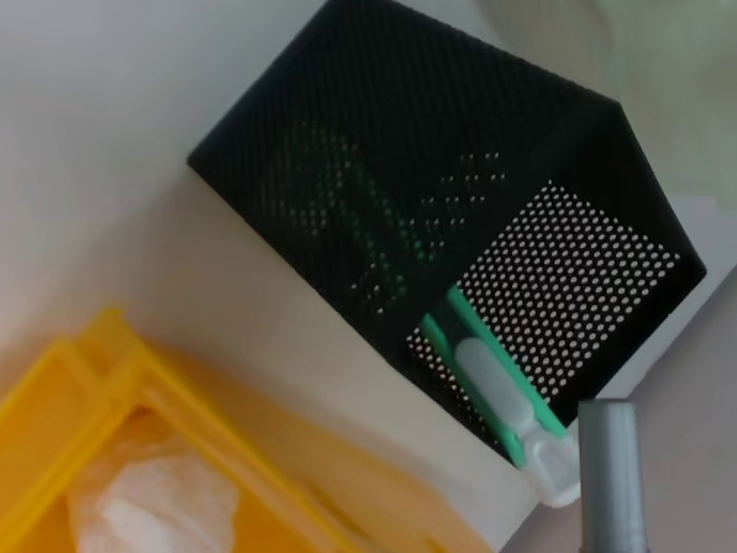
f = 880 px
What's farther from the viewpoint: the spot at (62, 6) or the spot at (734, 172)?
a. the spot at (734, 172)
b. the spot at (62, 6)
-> a.
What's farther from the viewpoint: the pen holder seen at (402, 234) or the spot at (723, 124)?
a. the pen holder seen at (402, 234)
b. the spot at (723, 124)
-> b.
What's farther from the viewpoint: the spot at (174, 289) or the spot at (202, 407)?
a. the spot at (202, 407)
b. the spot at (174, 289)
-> b.
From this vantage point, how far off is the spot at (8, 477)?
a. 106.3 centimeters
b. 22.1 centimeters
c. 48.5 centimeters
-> b.
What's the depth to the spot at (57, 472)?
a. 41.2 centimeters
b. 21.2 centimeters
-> b.
